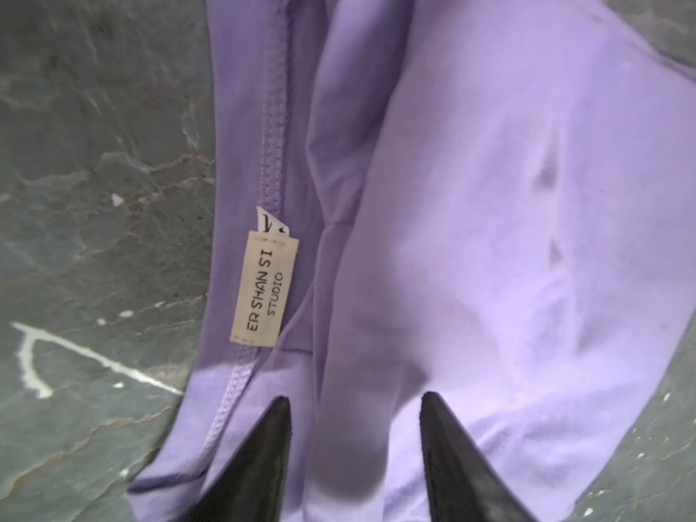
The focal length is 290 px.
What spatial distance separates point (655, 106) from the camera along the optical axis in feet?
0.367

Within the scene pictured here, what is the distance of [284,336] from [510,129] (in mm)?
99

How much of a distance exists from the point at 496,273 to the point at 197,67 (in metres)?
0.108

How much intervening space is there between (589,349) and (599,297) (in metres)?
0.021

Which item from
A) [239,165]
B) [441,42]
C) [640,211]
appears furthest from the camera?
[640,211]

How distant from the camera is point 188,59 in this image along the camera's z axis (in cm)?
8.4

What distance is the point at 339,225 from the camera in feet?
0.331

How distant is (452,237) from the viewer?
0.290ft

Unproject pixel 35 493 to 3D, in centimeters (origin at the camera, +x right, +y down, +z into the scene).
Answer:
(-10.9, 7.6, 10.9)

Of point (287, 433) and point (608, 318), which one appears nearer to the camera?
point (287, 433)

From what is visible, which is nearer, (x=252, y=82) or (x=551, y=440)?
(x=252, y=82)

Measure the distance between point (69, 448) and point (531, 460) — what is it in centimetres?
18.3

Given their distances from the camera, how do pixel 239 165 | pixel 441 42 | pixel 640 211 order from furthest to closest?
pixel 640 211 → pixel 239 165 → pixel 441 42

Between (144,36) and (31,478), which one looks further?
(31,478)

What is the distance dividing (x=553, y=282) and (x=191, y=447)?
0.490 feet

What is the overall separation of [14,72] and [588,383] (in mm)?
221

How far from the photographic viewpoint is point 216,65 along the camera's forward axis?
8.6 cm

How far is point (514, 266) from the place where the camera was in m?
0.095

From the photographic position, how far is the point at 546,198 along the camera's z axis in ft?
0.309

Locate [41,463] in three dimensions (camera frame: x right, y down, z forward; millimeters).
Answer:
(-105, 65, 107)

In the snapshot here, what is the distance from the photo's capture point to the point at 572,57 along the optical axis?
89 mm

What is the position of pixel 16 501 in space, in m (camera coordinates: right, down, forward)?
(-0.115, 0.078, 0.108)

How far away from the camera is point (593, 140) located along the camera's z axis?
10.2cm
